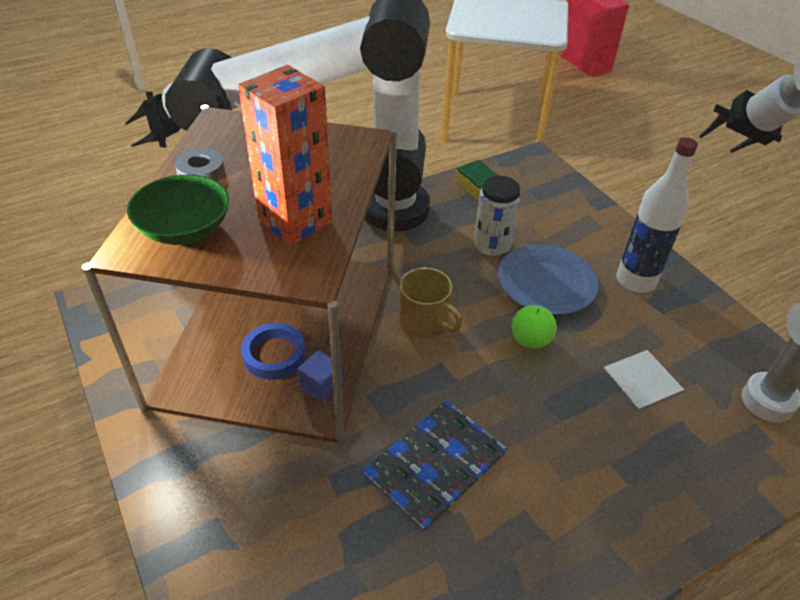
In this picture, how far from the camera is the box located at <288, 151>? Measure in cm.
Answer: 80.6 cm
Compute the depth of pixel <492, 95> in camera coordinates. Measure in cm.
Answer: 310.6 cm
I want to know how far the plate located at <548, 278> is from the camera. Measure in cm.
Answer: 130.6 cm
How far would I have to move to get from the block located at <317, 376> to the box located at <288, 151> in a straight line? Measure in cm.
Answer: 38.4 cm
Taking depth into account, what's the distance between pixel <727, 110> and the plate located at <548, 278>? Measure in cm.
Answer: 41.0 cm
